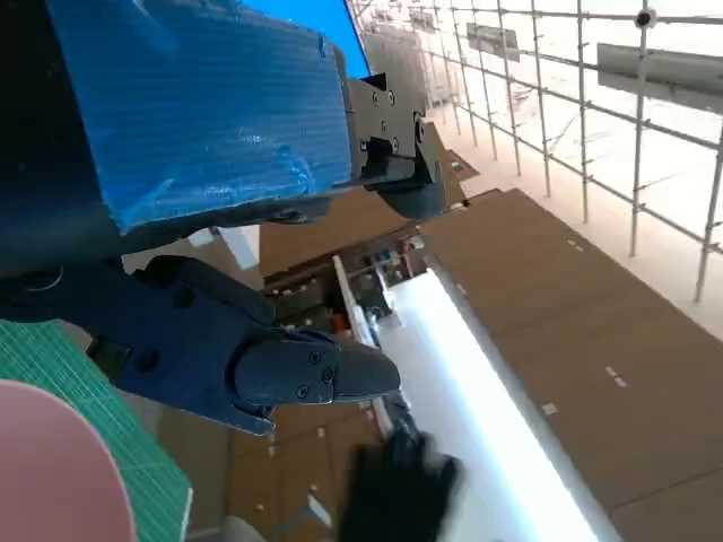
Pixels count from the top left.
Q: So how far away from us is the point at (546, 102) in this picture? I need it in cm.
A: 359.2 centimetres
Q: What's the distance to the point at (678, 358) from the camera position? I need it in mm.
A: 1814 millimetres
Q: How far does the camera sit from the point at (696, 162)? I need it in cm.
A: 248.7 centimetres
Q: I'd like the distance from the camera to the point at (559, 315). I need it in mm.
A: 2202 millimetres
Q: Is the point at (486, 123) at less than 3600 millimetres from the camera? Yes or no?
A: No
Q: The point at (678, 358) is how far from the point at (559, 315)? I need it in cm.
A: 52.3 centimetres
